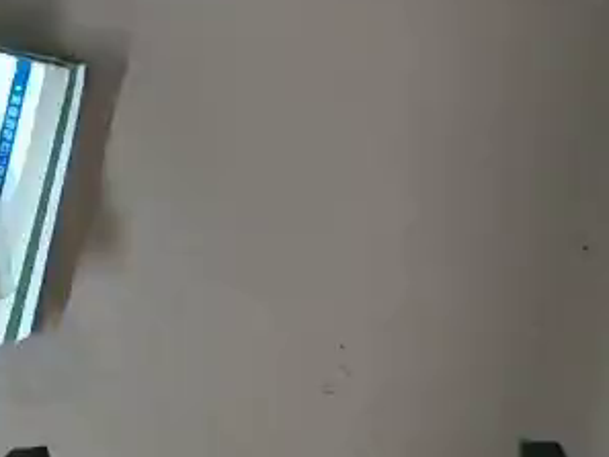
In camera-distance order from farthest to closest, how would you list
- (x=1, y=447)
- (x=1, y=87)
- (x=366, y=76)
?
(x=1, y=447) → (x=366, y=76) → (x=1, y=87)

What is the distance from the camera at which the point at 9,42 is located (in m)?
0.483

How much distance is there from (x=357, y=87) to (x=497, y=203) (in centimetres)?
10.7

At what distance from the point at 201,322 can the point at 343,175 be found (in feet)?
0.404

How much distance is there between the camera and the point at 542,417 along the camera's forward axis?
1.551ft

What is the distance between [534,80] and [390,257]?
134mm

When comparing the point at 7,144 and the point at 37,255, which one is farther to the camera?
the point at 37,255

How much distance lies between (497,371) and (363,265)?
101 mm

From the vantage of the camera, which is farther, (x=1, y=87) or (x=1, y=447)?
(x=1, y=447)

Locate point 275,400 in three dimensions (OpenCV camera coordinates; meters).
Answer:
(-0.017, 0.103, 0.486)

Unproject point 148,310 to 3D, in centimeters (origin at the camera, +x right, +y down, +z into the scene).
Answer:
(-9.4, 4.9, 48.8)

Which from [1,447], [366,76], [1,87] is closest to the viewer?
[1,87]

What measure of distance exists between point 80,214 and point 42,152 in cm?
4.9

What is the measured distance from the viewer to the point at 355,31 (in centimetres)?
46.3

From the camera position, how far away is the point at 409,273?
0.472m

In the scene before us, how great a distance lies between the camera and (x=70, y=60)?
0.480m

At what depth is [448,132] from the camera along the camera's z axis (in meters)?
0.463

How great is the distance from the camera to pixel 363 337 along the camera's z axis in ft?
1.568

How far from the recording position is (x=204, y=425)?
491mm

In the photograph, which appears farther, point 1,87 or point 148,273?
point 148,273

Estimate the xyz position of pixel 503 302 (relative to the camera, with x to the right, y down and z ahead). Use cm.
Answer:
(11.8, 4.3, 46.9)

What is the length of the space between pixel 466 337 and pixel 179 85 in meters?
0.228

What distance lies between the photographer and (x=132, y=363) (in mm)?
492
